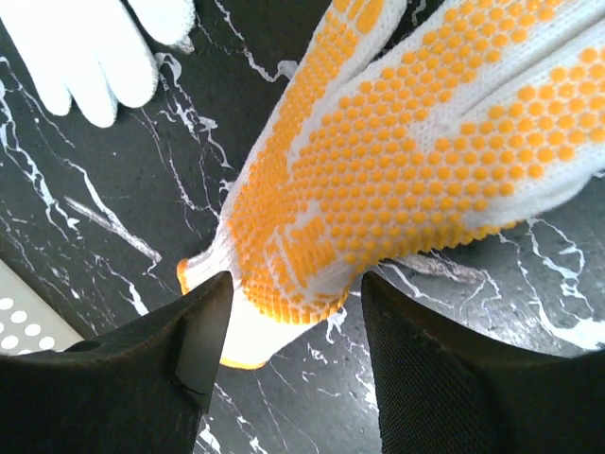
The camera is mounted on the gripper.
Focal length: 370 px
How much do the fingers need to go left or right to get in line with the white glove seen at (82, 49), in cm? It comes to 10.4 centimeters to the left.
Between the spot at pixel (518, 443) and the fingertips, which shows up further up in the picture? The fingertips are further up in the picture.
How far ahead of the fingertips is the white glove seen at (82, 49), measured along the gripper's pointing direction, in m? Roughly 0.099 meters.
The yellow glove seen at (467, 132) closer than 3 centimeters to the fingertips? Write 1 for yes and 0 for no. 0
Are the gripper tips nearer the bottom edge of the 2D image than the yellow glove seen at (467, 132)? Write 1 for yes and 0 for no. 1.
